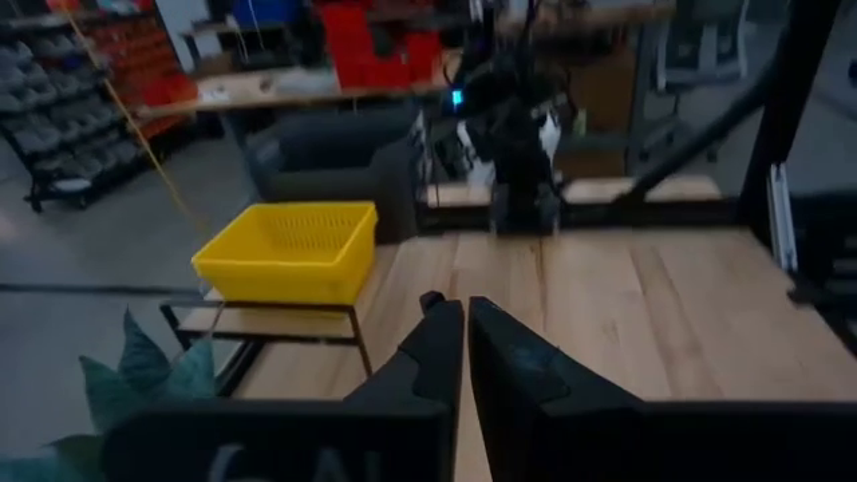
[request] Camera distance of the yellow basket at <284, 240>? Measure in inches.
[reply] Relative to the camera, the yellow basket at <284, 240> sits at a depth of 19.9 inches.
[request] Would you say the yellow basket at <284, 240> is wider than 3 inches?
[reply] Yes.
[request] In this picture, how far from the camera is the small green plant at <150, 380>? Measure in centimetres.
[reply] Measured from the camera, the small green plant at <150, 380> is 34.0 centimetres away.
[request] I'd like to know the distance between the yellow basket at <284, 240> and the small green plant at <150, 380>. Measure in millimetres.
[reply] In the real scene, the yellow basket at <284, 240> and the small green plant at <150, 380> are separated by 207 millimetres, point to point.
